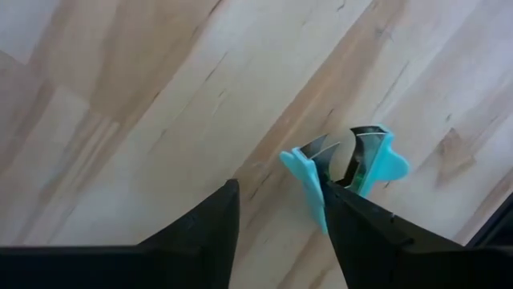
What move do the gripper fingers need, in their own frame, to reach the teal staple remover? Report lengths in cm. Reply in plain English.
4.1 centimeters to the right, 1.0 centimeters up and 0.6 centimeters forward in the hand's frame.
